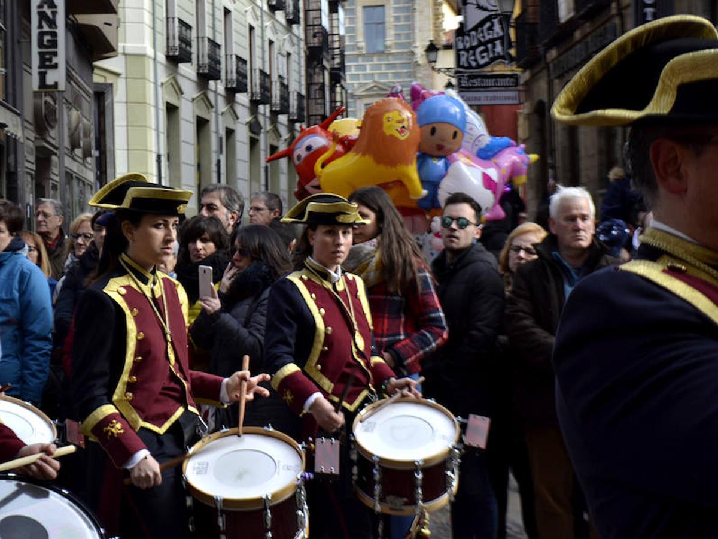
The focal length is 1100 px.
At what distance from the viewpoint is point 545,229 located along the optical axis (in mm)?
7075

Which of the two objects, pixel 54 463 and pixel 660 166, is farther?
pixel 54 463

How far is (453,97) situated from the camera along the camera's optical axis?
10677 millimetres

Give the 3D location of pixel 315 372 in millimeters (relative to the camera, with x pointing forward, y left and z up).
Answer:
(4903, 192, -458)

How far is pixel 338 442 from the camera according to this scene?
468 cm

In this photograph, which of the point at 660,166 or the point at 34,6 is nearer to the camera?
the point at 660,166

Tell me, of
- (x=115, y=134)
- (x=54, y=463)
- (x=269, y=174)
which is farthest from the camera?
(x=269, y=174)

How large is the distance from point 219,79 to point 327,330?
25669 mm

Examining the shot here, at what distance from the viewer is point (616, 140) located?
789 inches

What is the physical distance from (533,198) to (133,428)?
79.4 ft

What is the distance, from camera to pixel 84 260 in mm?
6571

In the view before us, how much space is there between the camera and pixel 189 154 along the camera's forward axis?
28.2 meters

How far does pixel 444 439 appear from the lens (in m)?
4.85

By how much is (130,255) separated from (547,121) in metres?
22.3

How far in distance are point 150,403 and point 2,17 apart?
13.1m

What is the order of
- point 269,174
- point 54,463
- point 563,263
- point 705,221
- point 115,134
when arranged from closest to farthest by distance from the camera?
point 705,221, point 54,463, point 563,263, point 115,134, point 269,174

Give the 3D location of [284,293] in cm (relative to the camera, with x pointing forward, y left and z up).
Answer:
(495, 33, -11)

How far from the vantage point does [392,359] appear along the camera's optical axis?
5347mm

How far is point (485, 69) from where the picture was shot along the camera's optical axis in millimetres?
16198

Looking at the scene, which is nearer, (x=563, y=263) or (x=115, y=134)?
(x=563, y=263)

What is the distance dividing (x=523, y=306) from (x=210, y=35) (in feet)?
85.1

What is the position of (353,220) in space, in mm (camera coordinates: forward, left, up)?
(5086, 26, 225)

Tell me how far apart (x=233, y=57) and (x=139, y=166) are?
7695 mm
